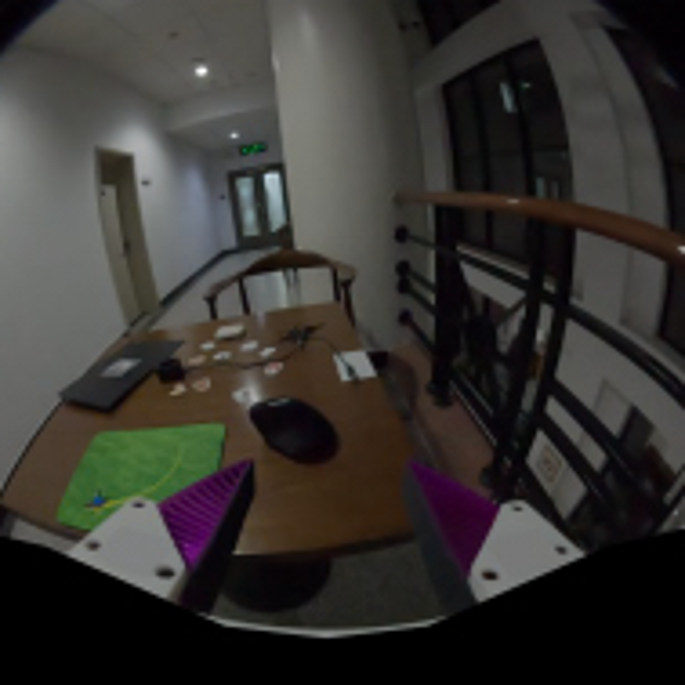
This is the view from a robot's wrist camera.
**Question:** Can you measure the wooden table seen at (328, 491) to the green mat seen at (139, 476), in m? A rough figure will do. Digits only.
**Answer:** 0.26

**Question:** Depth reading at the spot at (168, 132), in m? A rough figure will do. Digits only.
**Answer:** 3.43

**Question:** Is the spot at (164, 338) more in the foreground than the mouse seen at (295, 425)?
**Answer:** no

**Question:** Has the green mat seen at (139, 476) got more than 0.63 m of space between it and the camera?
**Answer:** no

